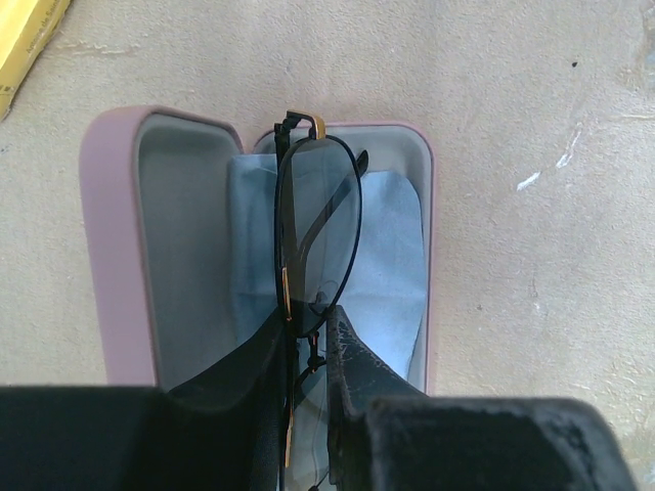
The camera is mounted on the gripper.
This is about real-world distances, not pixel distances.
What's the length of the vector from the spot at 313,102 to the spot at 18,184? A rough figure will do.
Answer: Approx. 14 cm
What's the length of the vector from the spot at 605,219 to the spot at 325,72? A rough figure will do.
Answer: Approx. 12 cm
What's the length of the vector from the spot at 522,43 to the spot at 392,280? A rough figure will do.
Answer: Approx. 10 cm
